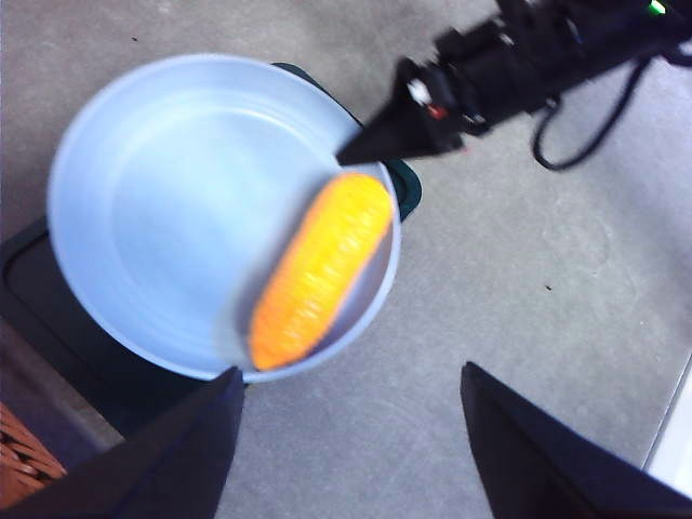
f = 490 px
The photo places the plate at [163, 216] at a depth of 11.6 inches.
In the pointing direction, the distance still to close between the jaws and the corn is 5.9 inches.
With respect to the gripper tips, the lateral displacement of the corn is 0.8 inches to the left.
